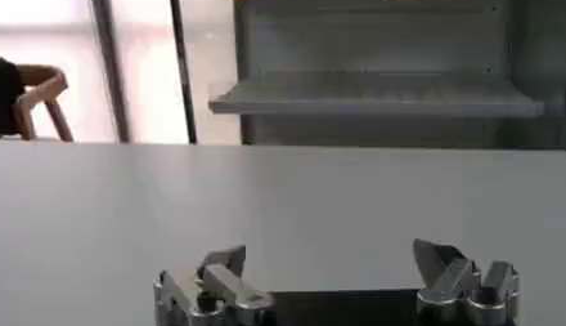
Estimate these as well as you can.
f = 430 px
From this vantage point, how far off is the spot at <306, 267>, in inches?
about 14.3in
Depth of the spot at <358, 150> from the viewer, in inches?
about 24.7in
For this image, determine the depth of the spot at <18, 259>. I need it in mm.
about 409mm
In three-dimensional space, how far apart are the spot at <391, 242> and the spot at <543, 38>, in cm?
about 108.6cm
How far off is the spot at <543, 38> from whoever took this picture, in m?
about 1.148m
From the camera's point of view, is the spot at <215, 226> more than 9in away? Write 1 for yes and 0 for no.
1
